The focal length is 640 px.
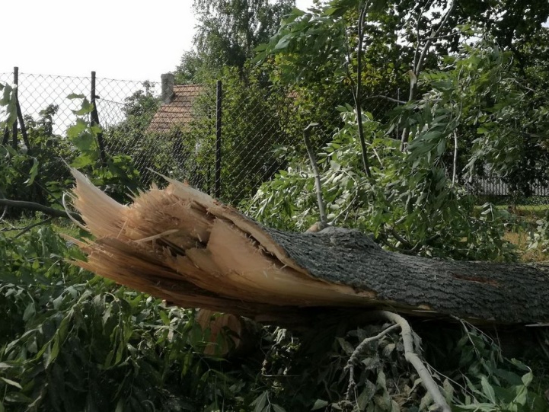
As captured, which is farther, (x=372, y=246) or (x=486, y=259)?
(x=486, y=259)

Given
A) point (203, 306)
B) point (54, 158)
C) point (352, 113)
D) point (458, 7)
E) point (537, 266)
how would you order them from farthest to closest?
point (458, 7) > point (54, 158) > point (352, 113) > point (537, 266) > point (203, 306)

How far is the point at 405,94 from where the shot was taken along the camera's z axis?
10.5 m

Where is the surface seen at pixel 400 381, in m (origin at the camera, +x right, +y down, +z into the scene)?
(0.40, 0.56, 2.06)

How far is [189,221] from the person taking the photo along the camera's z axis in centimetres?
219

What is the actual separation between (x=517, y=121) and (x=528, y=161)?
10504 mm

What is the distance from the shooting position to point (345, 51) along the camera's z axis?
362 cm

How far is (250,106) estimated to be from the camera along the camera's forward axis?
7493 millimetres

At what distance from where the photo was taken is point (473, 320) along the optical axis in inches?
101

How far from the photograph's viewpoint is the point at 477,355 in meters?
2.28

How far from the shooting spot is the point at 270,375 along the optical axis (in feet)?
8.24

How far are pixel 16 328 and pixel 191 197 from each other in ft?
2.75

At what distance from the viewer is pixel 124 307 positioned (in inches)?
86.2

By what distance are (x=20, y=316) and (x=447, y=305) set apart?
1603 mm

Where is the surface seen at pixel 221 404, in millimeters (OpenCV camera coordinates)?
(-192, 714, 2314)

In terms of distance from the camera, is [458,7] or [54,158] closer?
[54,158]

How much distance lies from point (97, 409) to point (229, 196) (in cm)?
516

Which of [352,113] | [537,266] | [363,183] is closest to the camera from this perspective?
[537,266]

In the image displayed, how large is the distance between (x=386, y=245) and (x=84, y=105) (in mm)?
1910

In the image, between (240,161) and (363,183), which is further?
(240,161)

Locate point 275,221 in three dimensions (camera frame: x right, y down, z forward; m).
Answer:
(0.00, 0.10, 4.13)

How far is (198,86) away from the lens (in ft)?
36.7

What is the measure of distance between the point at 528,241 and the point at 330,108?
316cm
